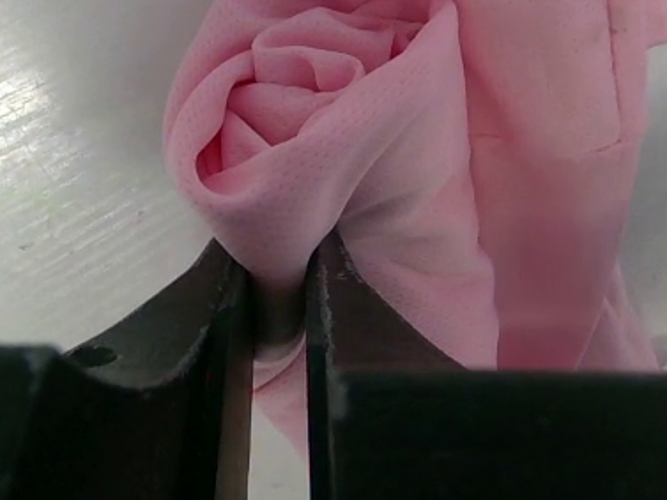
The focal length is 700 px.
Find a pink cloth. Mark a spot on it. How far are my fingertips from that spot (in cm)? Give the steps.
Where the fingertips would meet: pixel (288, 231), depth: about 14.9 cm
Pink cloth: pixel (418, 82), depth: about 12.5 cm
Ahead = object depth - fingertip depth = 12.5 - 14.9 = -2.4 cm
Right of the fingertips: about 2.4 cm
Down from the fingertips: about -3.0 cm
Distance = sqrt(ahead^2 + right^2 + down^2) = sqrt((-2.4)^2 + 2.4^2 + (-3.0)^2) = 4.5 cm
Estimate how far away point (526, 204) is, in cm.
16.1
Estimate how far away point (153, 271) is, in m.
0.172
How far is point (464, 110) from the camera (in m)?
0.145
